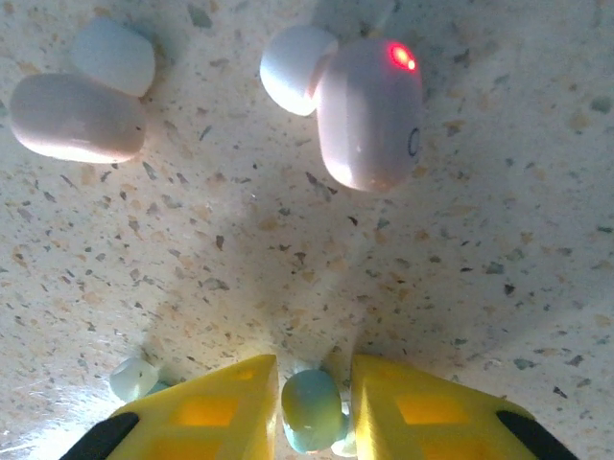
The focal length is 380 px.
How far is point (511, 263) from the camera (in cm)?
7.1
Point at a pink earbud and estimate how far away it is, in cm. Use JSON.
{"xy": [369, 114], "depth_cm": 5.1}
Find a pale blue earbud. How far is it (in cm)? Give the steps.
Pixel: (312, 413)
Edge pixels: (283, 417), (342, 411)
Span in pixels = √((342 - 283)² + (417 - 411)²) = 59 px
Real span ≈ 1.4 cm
Distance = focal length · real span / span in pixels = 380 · 1.4 / 59 = 9.0 cm
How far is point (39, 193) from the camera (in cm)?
8.4
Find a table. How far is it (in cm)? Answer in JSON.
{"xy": [289, 241], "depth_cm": 7.8}
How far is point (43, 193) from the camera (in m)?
0.084
